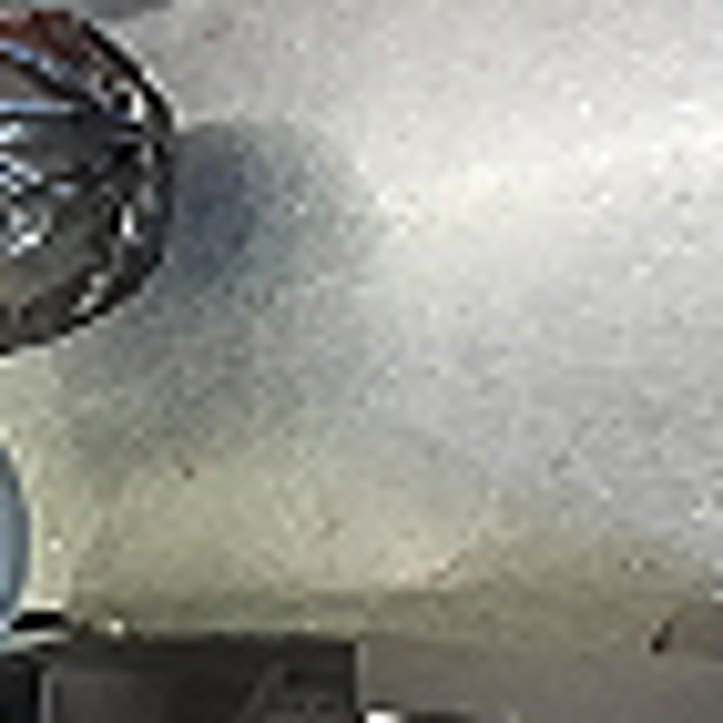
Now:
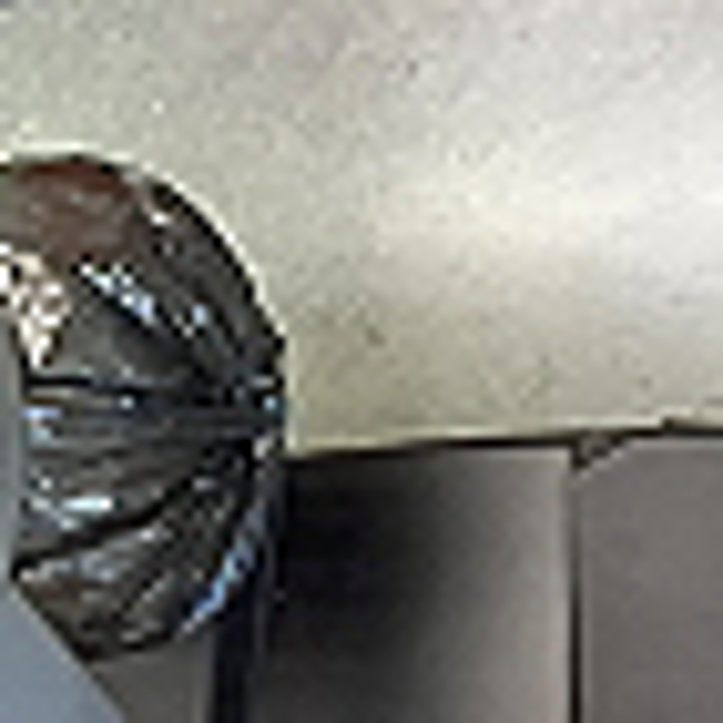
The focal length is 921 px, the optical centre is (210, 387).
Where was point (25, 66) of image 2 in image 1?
out of view
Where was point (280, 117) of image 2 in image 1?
hidden
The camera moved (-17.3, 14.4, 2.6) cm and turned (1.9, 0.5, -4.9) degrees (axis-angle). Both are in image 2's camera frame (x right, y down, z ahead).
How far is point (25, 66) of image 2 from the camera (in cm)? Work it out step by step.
In image 1: out of view, so can't triangulate
Estimated depth ≈ 111.3 cm
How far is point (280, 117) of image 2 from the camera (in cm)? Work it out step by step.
In image 1: hidden, so can't triangulate
Estimated depth ≈ 85.9 cm
